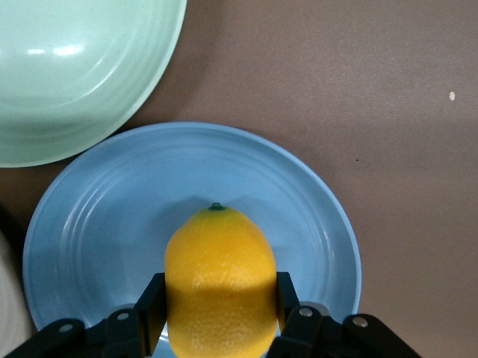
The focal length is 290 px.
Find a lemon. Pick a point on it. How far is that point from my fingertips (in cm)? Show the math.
Where the fingertips would meet: pixel (221, 285), depth ≈ 16.4 cm
Lemon: pixel (221, 287), depth ≈ 12.8 cm
Ahead = object depth − fingertip depth = 12.8 − 16.4 = -3.6 cm
Right of the fingertips ≈ 0.2 cm
Down from the fingertips ≈ -1.2 cm
Total distance = √(ahead² + right² + down²) = √((-3.6)² + 0.2² + (-1.2)²) = 3.8 cm
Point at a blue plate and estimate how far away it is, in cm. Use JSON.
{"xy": [96, 224], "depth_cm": 17.8}
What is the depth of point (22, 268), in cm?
16.7
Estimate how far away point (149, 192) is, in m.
0.174
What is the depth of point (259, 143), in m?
0.155
